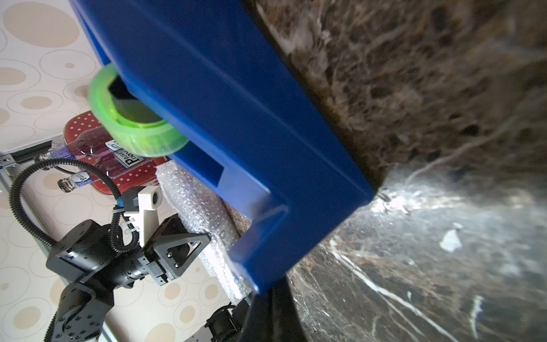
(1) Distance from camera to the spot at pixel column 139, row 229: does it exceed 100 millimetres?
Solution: Yes
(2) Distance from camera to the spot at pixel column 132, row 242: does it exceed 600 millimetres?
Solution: No
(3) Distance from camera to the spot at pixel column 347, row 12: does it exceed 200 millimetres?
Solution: No
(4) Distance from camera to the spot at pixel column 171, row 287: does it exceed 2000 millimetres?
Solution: No
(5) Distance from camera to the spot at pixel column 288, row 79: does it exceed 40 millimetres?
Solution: Yes
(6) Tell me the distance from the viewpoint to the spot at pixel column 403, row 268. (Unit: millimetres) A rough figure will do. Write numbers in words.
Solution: One hundred one millimetres
